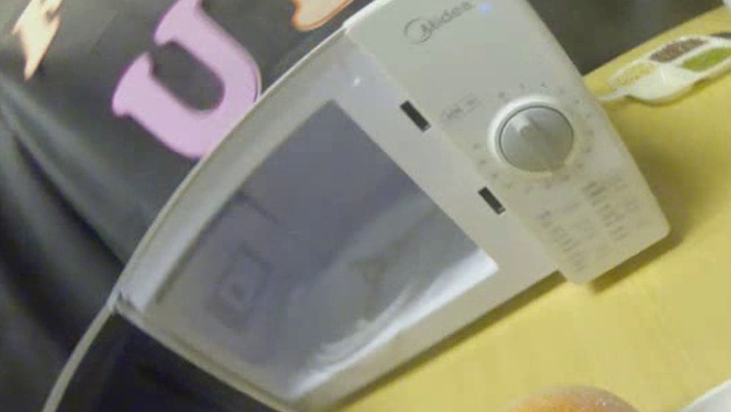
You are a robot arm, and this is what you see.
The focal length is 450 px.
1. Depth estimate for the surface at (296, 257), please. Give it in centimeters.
38.7 cm
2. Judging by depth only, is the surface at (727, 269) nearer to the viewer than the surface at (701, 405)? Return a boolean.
false
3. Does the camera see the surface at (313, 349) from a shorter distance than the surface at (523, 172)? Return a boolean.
false
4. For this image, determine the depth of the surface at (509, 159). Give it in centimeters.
22.4 cm
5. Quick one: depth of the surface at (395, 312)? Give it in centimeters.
37.3 cm
